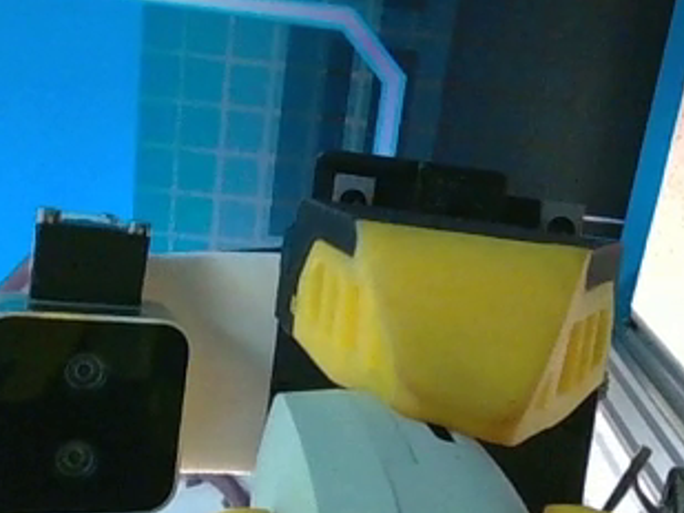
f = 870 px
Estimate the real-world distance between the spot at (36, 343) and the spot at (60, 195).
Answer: approximately 0.575 meters
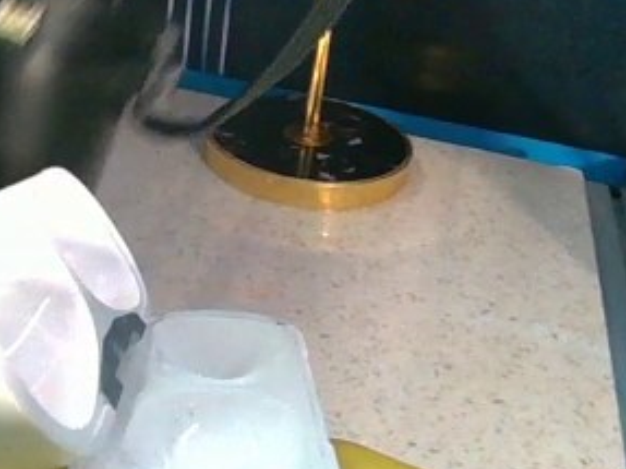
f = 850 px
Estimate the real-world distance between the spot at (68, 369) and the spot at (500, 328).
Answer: approximately 0.451 meters
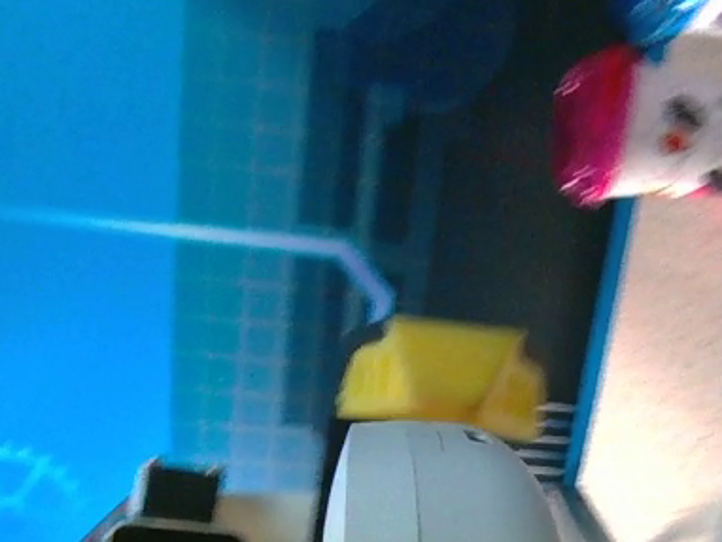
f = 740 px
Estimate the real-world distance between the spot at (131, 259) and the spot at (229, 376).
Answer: approximately 0.144 meters
